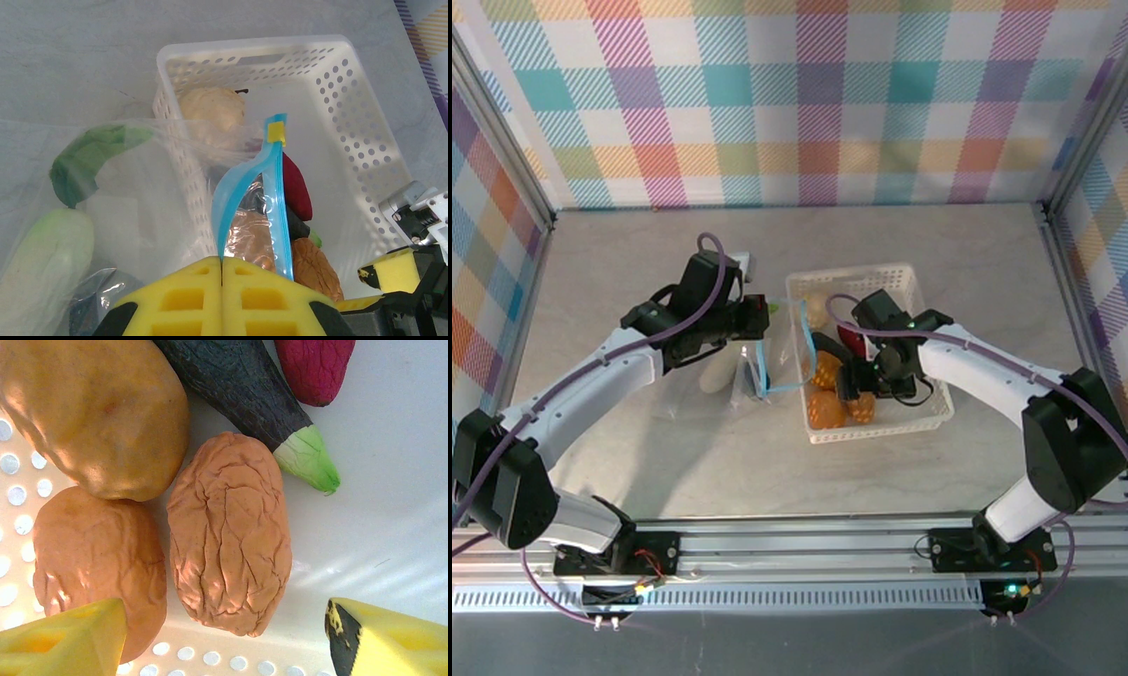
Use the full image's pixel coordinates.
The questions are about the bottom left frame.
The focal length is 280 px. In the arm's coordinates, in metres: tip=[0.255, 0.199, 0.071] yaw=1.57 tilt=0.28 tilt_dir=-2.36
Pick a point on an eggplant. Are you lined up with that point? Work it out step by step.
Eggplant: pixel (238, 382)
Spot straight below the gripper: (232, 591)
Offset right in the picture ≈ 0.000 m
Offset up in the picture ≈ 0.077 m
Picture right, in the arm's axes = (cos(yaw), sin(yaw)) = (cos(1.57), sin(1.57)) = (0.001, 1.000)
Picture up, in the arm's axes = (-sin(yaw), cos(yaw)) = (-1.000, 0.001)
Move = offset right × picture right + offset up × picture up = 0.000 × (0.001, 1.000) + 0.077 × (-1.000, 0.001) = (-0.077, 0.000) m
Goal = tip + move = (0.255, 0.199) + (-0.077, 0.000) = (0.178, 0.199) m
Length of the move = √((-0.077)² + 0.000²) = 0.077 m
Lined up (within 0.02 m)? 0.077 ≥ 0.02, so no
